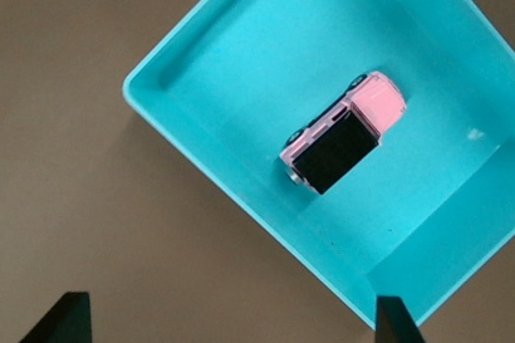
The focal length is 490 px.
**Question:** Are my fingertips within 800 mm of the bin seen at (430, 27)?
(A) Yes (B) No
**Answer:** A

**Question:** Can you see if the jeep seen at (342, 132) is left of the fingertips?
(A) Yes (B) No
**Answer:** B

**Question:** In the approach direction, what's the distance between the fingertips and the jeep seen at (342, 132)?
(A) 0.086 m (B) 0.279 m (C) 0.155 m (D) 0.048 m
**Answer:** B

